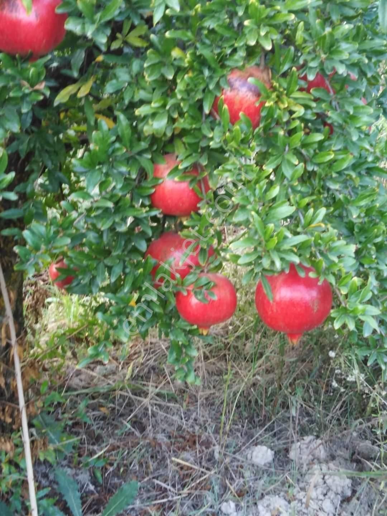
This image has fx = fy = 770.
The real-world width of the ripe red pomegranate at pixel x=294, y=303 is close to 96 mm.
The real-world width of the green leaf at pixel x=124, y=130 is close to 17 mm.
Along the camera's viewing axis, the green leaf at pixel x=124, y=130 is 997 mm out.
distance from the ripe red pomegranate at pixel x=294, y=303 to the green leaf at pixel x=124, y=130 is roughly 311 mm
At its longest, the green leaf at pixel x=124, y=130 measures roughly 49 mm.
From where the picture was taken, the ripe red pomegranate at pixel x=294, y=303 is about 956 mm away.
